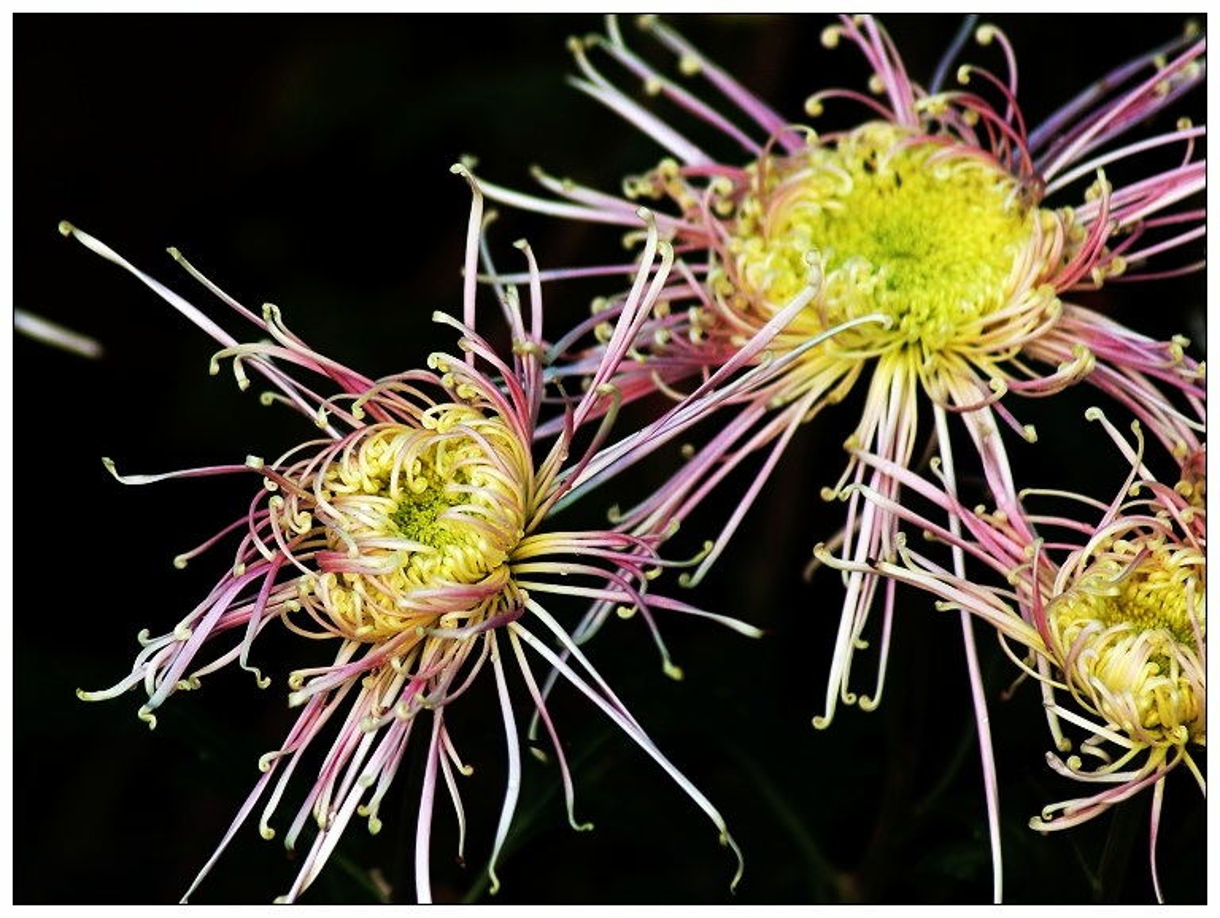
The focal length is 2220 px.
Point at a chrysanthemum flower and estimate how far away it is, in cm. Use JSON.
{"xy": [899, 264], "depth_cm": 34.4}
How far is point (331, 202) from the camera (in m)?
0.51
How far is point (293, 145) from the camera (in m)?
0.49
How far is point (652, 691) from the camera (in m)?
0.35
